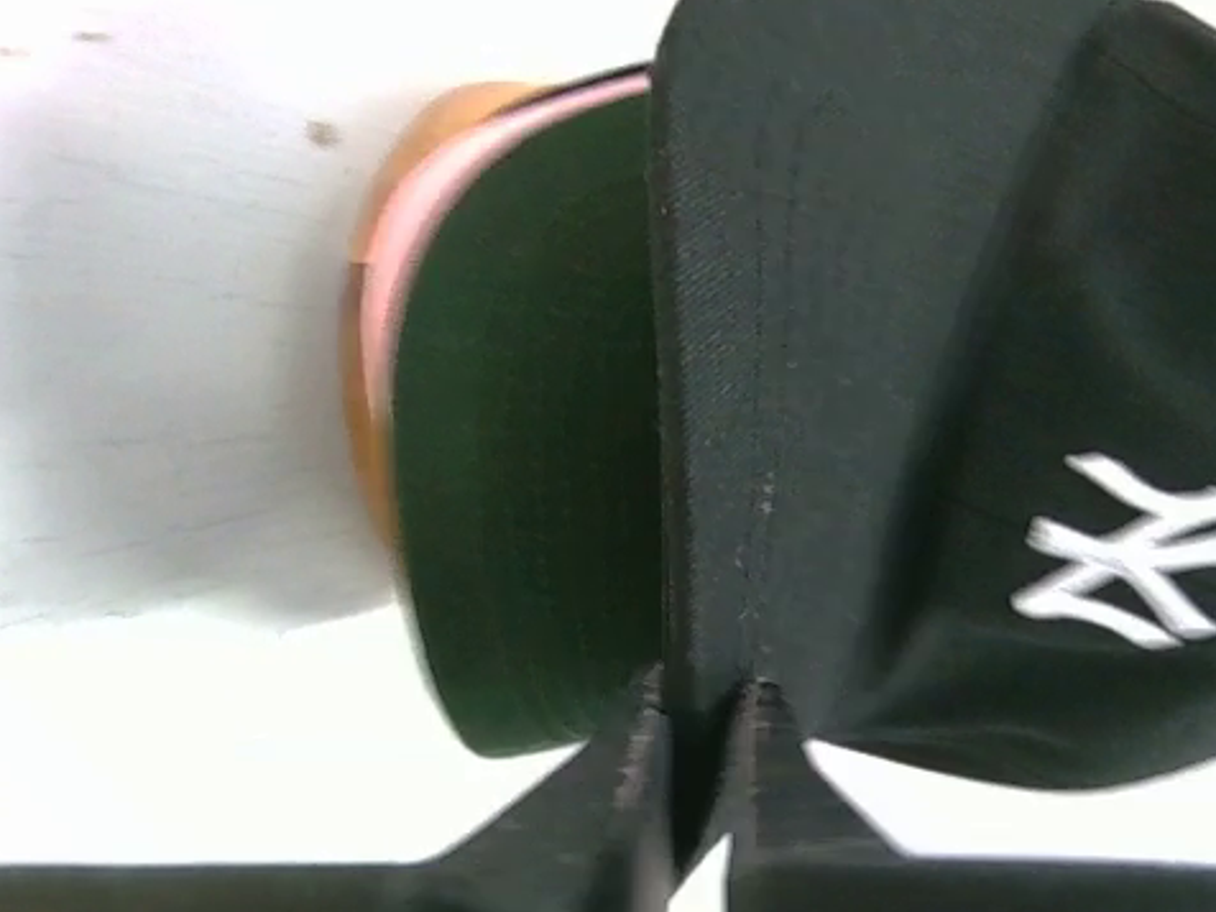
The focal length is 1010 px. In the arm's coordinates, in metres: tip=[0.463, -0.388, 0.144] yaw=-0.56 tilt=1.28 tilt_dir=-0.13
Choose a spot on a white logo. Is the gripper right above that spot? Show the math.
White logo: pixel (1166, 558)
Where the gripper would land: (83, 580)
Offset right in the image ≈ 0.062 m
Offset up in the image ≈ 0.005 m
Image right, in the arm's axes = (cos(yaw), sin(yaw)) = (cos(-0.56), sin(-0.56)) = (0.847, -0.531)
Image up, in the arm's axes = (-sin(yaw), cos(yaw)) = (0.531, 0.847)
Move = offset right · image right + offset up · image up = 0.062 · (0.847, -0.531) + 0.005 · (0.531, 0.847) = (0.055, -0.029) m
Target = tip + move = (0.463, -0.388) + (0.055, -0.029) = (0.518, -0.417) m
Length of the move = √(0.055² + (-0.029)²) = 0.062 m
Lined up (within 0.02 m)? 0.062 ≥ 0.02, so no
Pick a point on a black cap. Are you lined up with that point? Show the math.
Black cap: pixel (1064, 353)
Where the gripper would land: (83, 580)
Offset right in the image ≈ 0.062 m
Offset up in the image ≈ 0.040 m
Image right, in the arm's axes = (cos(yaw), sin(yaw)) = (cos(-0.56), sin(-0.56)) = (0.847, -0.531)
Image up, in the arm's axes = (-sin(yaw), cos(yaw)) = (0.531, 0.847)
Move = offset right · image right + offset up · image up = 0.062 · (0.847, -0.531) + 0.040 · (0.531, 0.847) = (0.074, 0.001) m
Target = tip + move = (0.463, -0.388) + (0.074, 0.001) = (0.537, -0.387) m
Length of the move = √(0.074² + 0.001²) = 0.074 m
Lined up (within 0.02 m)? 0.074 ≥ 0.02, so no
